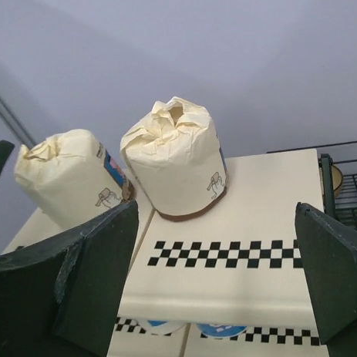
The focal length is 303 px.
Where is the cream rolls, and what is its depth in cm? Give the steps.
Pixel: (68, 176)
Edge pixels: (34, 200), (105, 149)
Size in the image = sqrt((105 - 34)**2 + (200 - 149)**2) = 87 px
Actual size ~ 10.8 cm
Depth = focal length * actual size / size in the image = 303 * 10.8 / 87 = 37.6 cm
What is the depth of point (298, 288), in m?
0.289
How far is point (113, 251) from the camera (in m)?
0.117
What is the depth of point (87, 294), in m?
0.095
